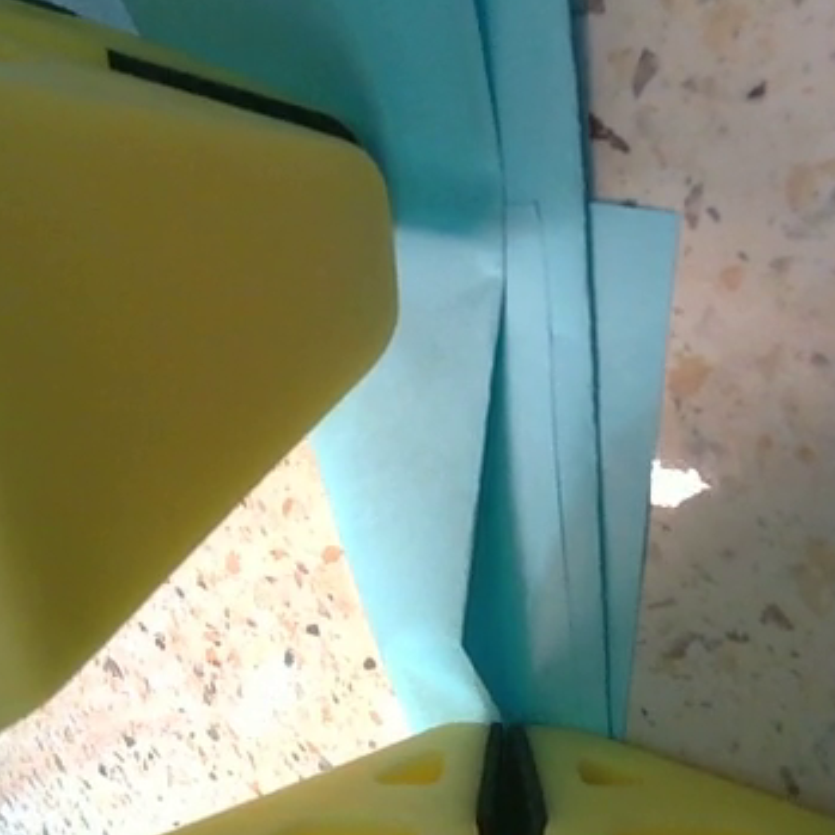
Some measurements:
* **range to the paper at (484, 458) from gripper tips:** 32 mm
